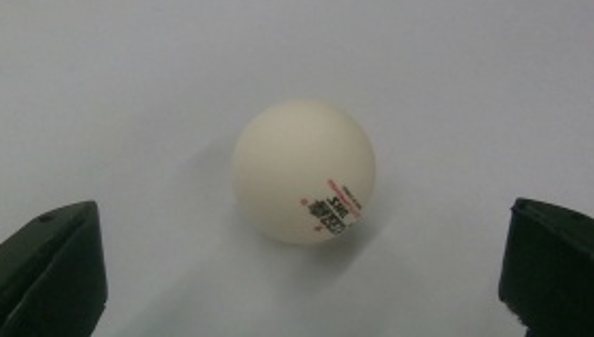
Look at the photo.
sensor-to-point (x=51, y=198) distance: 13.6 centimetres
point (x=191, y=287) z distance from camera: 12.5 centimetres
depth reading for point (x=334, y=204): 11.4 centimetres
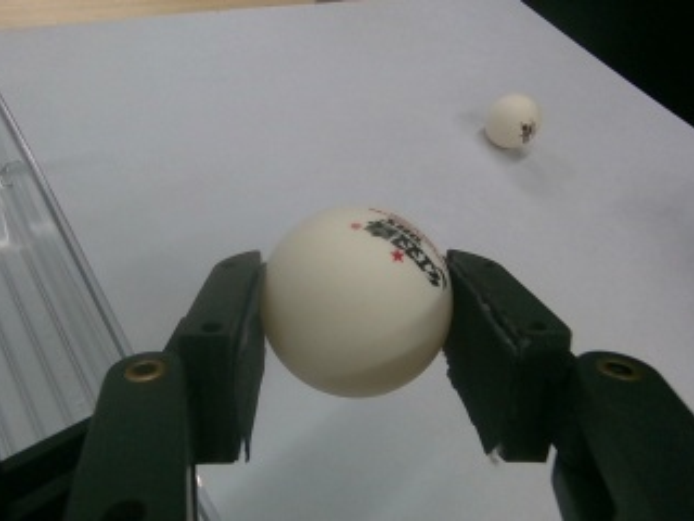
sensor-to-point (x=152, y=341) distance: 20.0 centimetres
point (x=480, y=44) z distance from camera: 47.8 centimetres
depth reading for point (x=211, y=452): 7.2 centimetres
